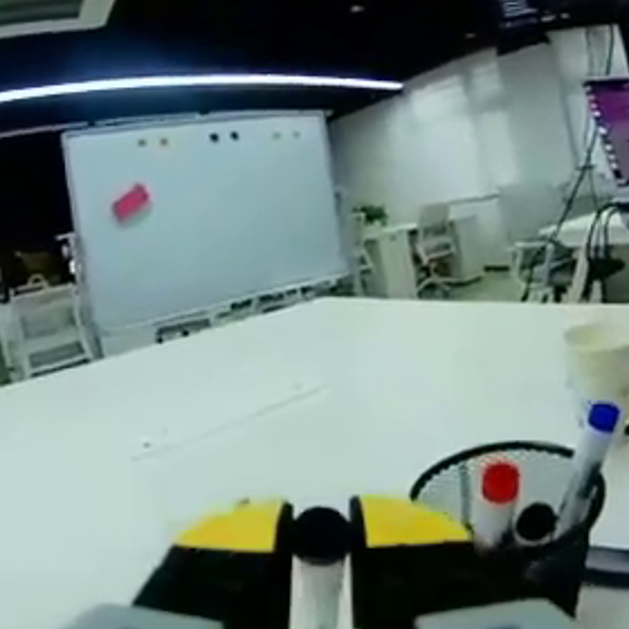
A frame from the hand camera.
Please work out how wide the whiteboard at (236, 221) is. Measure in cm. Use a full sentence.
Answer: The physical width of the whiteboard at (236, 221) comes out to 58.7 centimeters.
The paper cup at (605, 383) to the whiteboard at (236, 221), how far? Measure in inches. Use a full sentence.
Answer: A string stretched from the paper cup at (605, 383) to the whiteboard at (236, 221) would measure 50.2 inches.
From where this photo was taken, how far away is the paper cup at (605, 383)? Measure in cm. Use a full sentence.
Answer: From the lens, the paper cup at (605, 383) is about 31.9 centimeters away.
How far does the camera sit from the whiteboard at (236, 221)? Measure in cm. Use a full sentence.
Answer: The whiteboard at (236, 221) has a depth from the camera of 147.0 centimeters.
